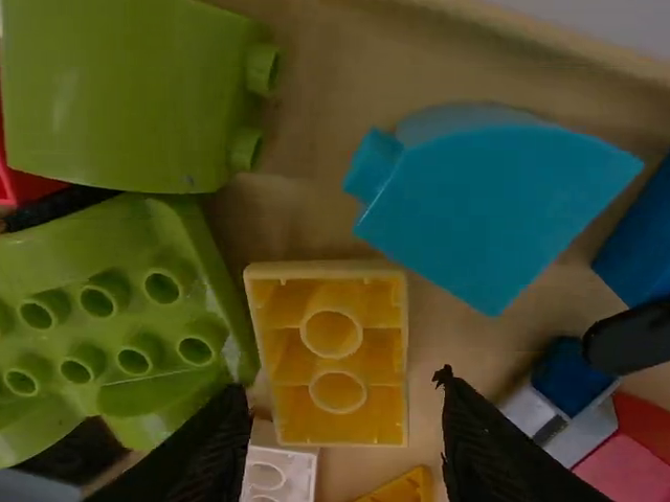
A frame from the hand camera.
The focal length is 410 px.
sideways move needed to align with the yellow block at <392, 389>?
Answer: Approximately 1.1 cm to the right.
